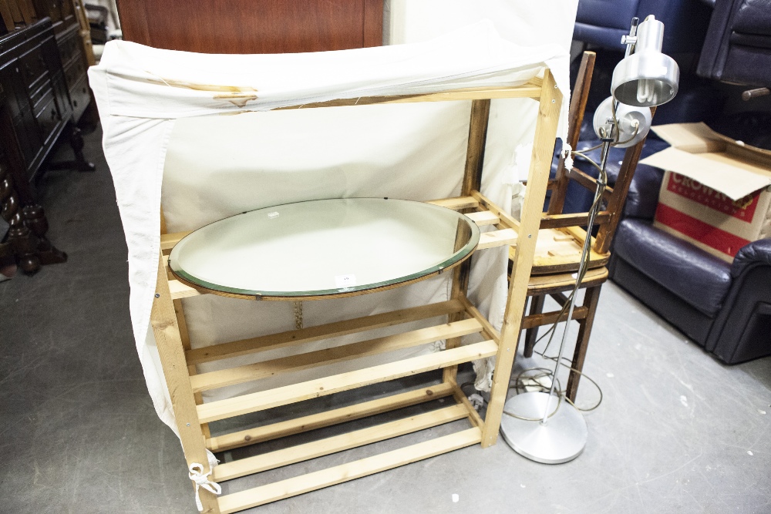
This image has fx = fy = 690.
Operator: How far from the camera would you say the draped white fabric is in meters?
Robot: 1.92
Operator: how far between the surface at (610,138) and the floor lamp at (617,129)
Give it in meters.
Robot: 0.03
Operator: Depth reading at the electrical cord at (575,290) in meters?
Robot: 1.94
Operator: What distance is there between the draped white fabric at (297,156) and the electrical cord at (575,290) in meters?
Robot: 0.86
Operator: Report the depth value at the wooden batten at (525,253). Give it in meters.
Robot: 1.82
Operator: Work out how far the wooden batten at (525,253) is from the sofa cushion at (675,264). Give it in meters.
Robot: 0.98
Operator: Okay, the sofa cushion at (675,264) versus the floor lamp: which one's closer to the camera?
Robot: floor lamp
